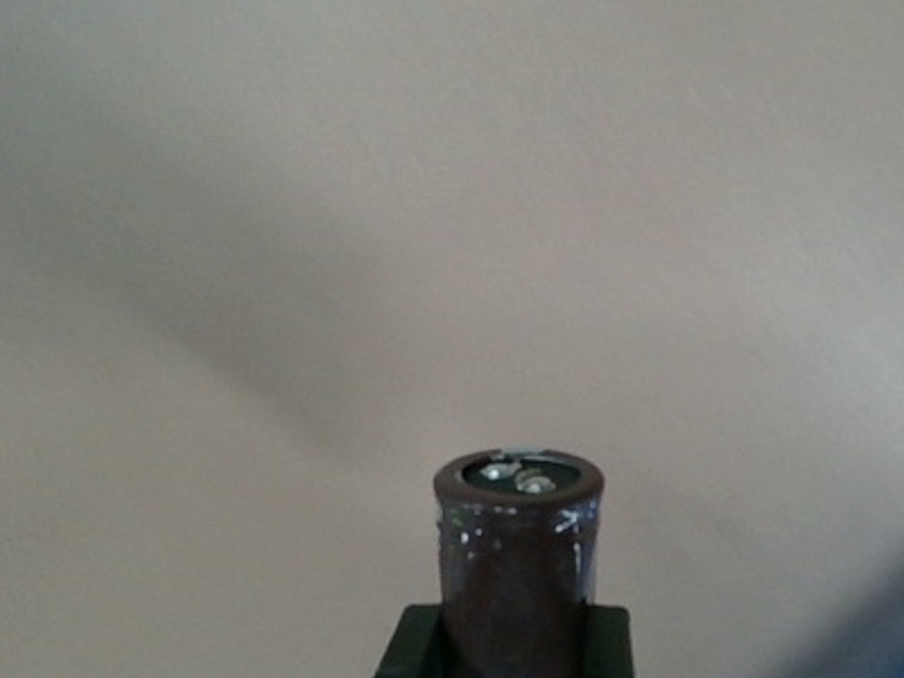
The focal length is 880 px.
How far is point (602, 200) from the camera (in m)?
0.258
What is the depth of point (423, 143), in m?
0.251
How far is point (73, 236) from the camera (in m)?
0.252
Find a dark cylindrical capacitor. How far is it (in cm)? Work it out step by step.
Position in the image: (518, 511)
Edges: (448, 637), (581, 637)
Span in pixels = 581 - 448 = 133 px
Real span ~ 2.3 cm
Depth = focal length * real span / span in pixels = 880 * 2.3 / 133 = 15.2 cm
